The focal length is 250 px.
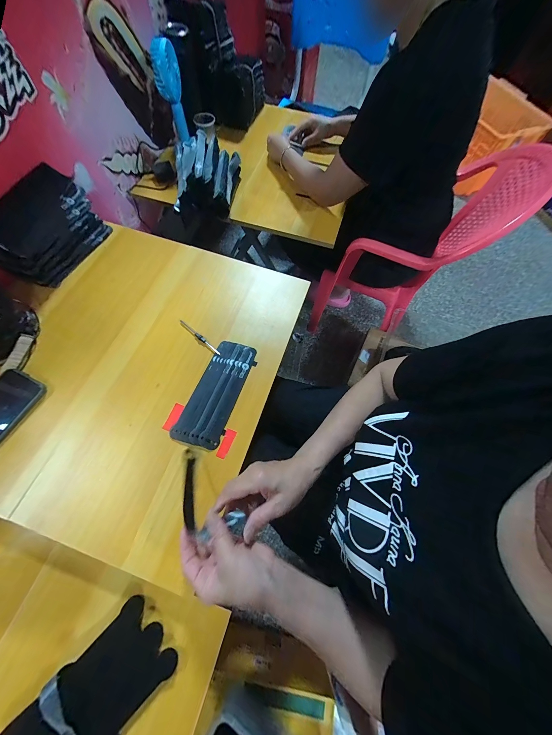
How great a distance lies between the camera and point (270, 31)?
1092 millimetres

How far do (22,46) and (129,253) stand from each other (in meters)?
0.348

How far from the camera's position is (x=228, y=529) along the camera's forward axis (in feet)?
1.026

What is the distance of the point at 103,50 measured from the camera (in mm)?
552

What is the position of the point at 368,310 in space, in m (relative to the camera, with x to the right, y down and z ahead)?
(0.454, -0.280, 1.229)

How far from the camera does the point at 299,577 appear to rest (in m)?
0.314

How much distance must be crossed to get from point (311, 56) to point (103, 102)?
1.124 meters

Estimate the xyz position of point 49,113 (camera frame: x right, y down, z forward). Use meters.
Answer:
(-0.460, -0.517, 0.507)

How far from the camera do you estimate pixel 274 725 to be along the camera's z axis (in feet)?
1.764

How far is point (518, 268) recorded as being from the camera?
1.459m

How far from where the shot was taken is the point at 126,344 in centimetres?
50.1

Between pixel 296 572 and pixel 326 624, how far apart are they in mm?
56

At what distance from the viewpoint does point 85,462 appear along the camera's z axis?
0.411m

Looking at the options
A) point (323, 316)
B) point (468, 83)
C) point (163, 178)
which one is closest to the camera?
point (468, 83)

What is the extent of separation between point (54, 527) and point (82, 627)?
156 millimetres

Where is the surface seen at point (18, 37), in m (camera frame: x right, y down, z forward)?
(-0.443, -0.569, 0.429)

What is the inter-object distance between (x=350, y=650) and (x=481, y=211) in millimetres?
1091

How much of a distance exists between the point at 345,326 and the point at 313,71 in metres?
1.310

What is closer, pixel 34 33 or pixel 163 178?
pixel 34 33

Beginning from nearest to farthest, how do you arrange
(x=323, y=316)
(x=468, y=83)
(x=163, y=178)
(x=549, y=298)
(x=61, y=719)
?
(x=61, y=719) < (x=468, y=83) < (x=163, y=178) < (x=323, y=316) < (x=549, y=298)

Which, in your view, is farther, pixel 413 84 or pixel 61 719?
pixel 413 84

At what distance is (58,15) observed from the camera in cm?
46.3

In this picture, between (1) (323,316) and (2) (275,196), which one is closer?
(2) (275,196)
